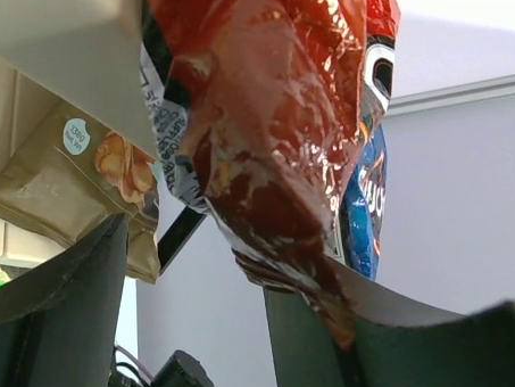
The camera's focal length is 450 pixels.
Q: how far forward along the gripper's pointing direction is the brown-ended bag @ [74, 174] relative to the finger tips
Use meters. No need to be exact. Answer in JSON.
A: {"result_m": 0.12}
